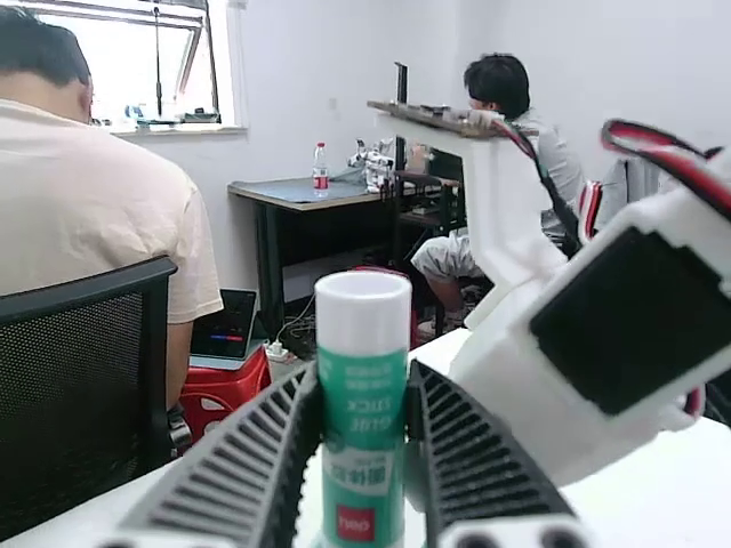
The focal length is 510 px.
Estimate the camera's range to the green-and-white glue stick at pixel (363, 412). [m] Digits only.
0.109
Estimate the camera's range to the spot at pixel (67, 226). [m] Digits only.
0.584
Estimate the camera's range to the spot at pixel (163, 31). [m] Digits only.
2.013
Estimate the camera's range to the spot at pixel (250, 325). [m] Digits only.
1.315
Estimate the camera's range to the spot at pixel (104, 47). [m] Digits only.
1.921
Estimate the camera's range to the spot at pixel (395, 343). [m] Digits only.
0.107
